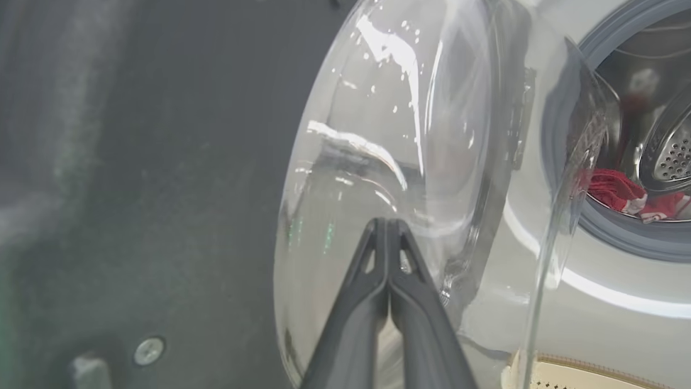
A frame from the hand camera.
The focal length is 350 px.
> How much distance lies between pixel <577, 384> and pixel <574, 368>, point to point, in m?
0.027 metres
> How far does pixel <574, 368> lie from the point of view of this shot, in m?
0.413 metres
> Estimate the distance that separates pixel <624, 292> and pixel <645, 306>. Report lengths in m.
0.027 metres
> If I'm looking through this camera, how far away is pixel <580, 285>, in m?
0.414 metres
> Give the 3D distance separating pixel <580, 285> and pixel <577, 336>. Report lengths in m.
0.088 metres
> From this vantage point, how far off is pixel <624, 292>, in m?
0.398 metres
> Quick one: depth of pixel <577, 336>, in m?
0.444 metres
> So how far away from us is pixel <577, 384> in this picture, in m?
0.417 metres
